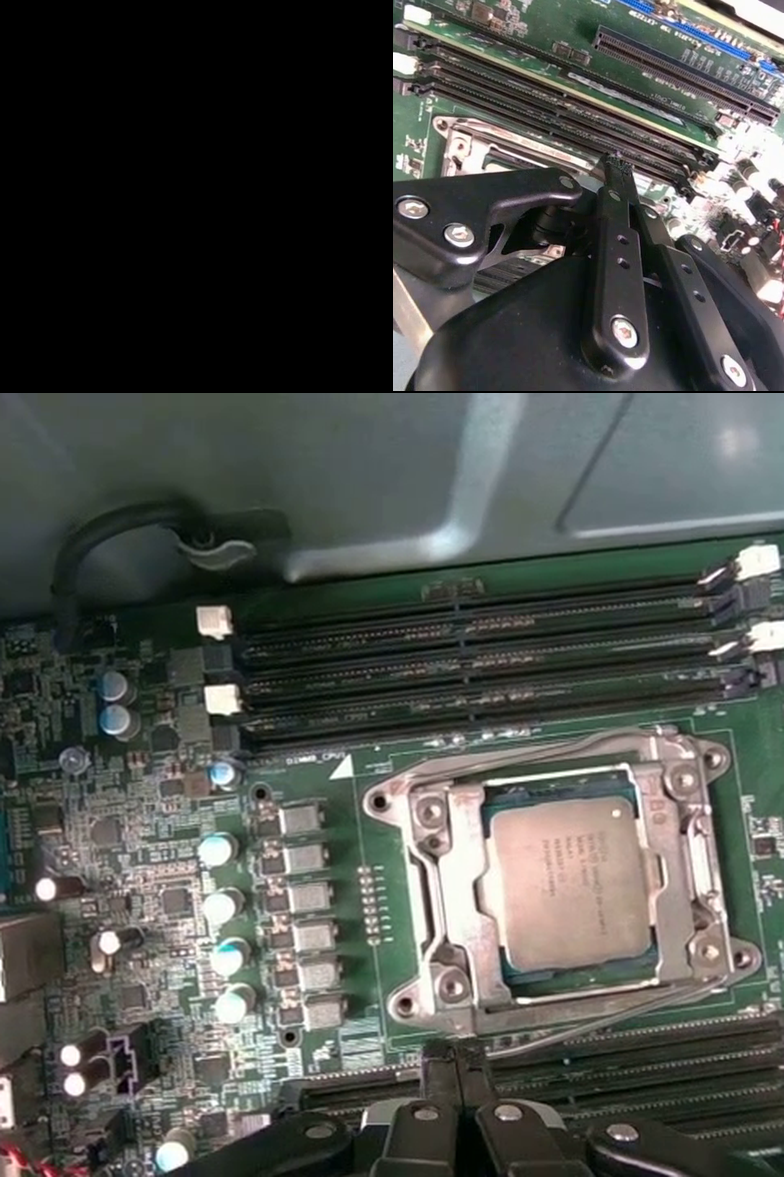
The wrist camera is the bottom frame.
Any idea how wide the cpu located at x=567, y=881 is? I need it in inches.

approx. 1.7 in

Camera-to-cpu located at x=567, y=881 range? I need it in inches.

approx. 6.7 in

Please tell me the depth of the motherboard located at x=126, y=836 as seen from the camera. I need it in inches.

approx. 6.9 in

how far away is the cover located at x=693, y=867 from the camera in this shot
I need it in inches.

approx. 6.8 in

